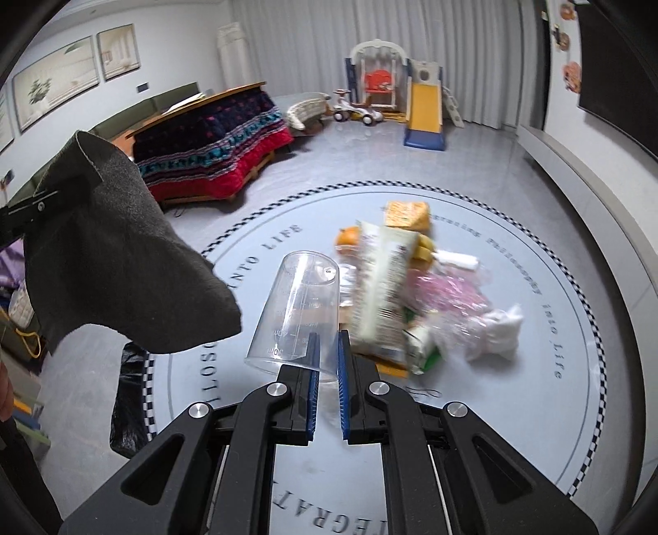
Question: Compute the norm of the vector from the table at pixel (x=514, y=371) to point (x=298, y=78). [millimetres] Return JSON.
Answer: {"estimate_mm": 3997}

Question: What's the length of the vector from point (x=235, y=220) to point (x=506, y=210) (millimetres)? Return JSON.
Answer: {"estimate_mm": 1581}

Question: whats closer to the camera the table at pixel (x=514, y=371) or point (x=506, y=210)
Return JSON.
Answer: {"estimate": "table at pixel (x=514, y=371)"}

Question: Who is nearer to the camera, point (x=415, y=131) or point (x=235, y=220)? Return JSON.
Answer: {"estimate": "point (x=235, y=220)"}

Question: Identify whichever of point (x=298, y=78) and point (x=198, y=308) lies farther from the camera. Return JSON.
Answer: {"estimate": "point (x=298, y=78)"}

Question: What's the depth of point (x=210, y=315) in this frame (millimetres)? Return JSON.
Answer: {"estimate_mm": 205}

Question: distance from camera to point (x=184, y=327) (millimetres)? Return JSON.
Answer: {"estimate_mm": 194}

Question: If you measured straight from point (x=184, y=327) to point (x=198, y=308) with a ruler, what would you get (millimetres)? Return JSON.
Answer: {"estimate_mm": 24}

